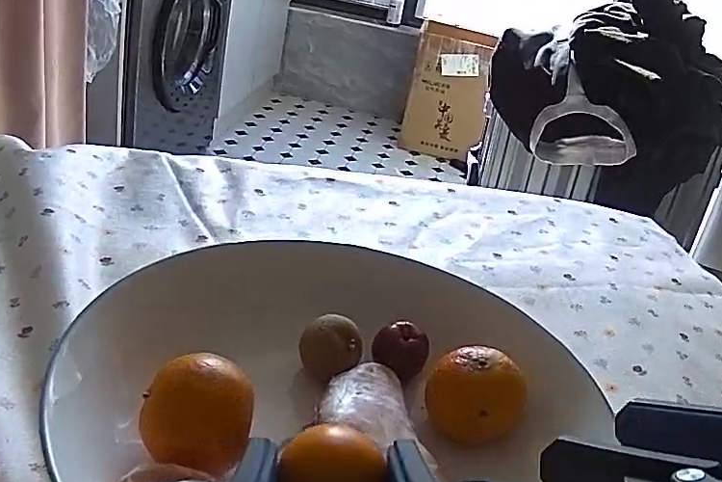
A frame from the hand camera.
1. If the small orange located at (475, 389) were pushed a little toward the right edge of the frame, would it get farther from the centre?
yes
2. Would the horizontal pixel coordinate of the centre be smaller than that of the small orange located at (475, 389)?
yes
